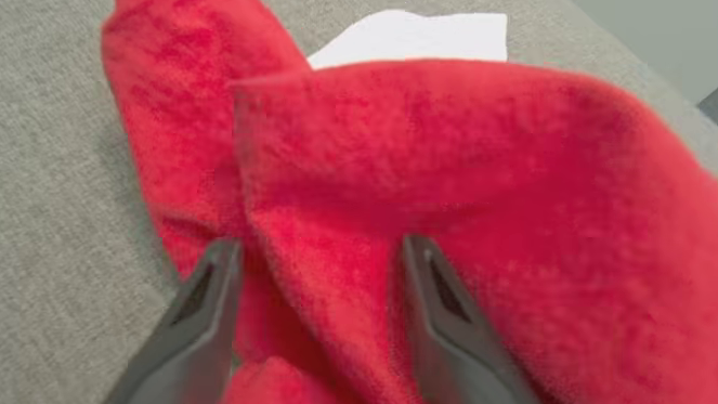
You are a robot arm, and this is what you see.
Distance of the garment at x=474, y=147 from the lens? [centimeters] 9.7 centimeters from the camera.
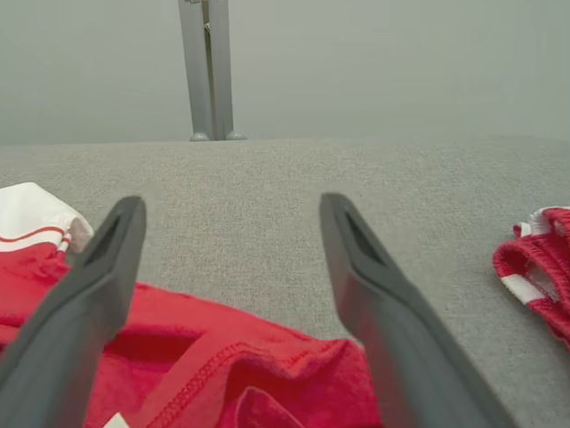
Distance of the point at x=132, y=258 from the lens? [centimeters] 9.2 centimeters from the camera.
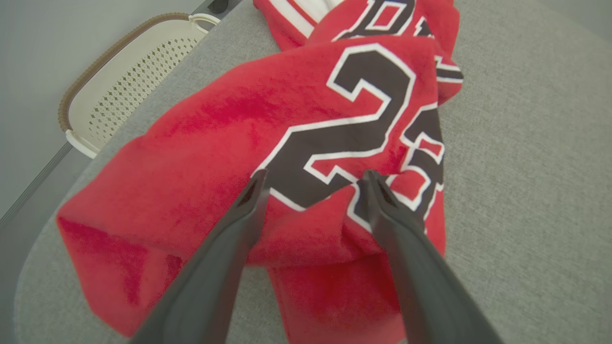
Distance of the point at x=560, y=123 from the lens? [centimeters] 18.7 centimeters from the camera.
